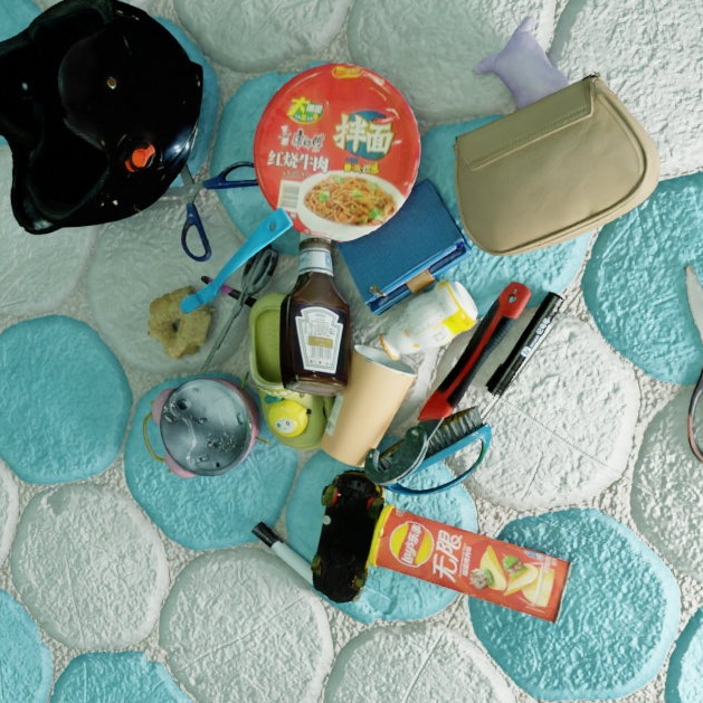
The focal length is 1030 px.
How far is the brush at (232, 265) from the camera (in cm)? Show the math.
Edge pixels: (279, 210), (168, 355)
True span across the view ≈ 21.4 cm
Apparent span = √((279 - 168)² + (355 - 210)²) = 183 px
Distance from the camera = focal length · true span / apparent span = 1030 · 21.4 / 183 = 120.4 cm
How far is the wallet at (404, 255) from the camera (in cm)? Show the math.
Edge pixels: (354, 283), (451, 213)
True span across the view ≈ 13.3 cm
Apparent span = √((451 - 354)² + (283 - 213)²) = 120 px
Distance from the camera = focal length · true span / apparent span = 1030 · 13.3 / 120 = 114.2 cm
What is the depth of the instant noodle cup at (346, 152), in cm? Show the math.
Edge pixels: (336, 63), (336, 242)
True span across the view ≈ 20.1 cm
Apparent span = 242 - 63 = 179 px
Distance from the camera = focal length · true span / apparent span = 1030 · 20.1 / 179 = 115.7 cm
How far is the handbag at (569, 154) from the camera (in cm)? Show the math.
Edge pixels: (460, 219), (647, 133)
True span across the view ≈ 21.3 cm
Apparent span = √((647 - 460)² + (219 - 133)²) = 206 px
Distance from the camera = focal length · true span / apparent span = 1030 · 21.3 / 206 = 106.5 cm
